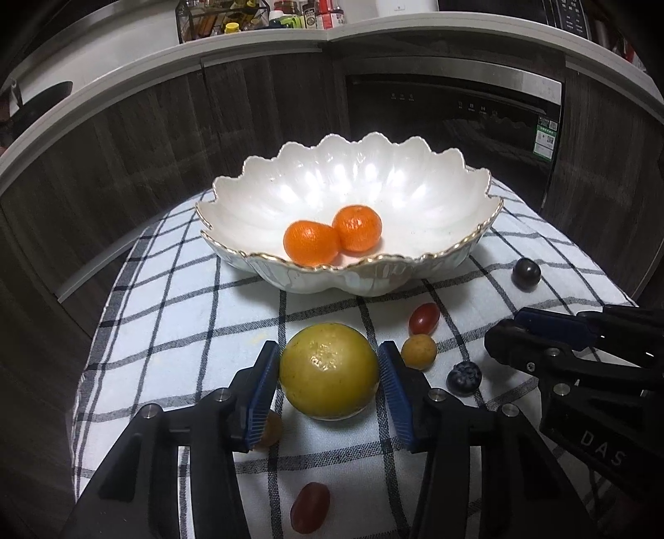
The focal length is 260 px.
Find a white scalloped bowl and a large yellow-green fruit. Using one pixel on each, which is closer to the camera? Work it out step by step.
White scalloped bowl: pixel (434, 206), depth ≈ 26.4 cm
Large yellow-green fruit: pixel (328, 369), depth ≈ 9.7 cm
Compare the depths: 9.7 < 26.4
Answer: large yellow-green fruit
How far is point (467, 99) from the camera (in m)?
0.389
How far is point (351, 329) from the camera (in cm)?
11.5
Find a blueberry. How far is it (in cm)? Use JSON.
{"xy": [464, 379], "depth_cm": 12.6}
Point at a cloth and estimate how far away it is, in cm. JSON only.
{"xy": [183, 319], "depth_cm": 19.9}
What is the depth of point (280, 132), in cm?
61.4
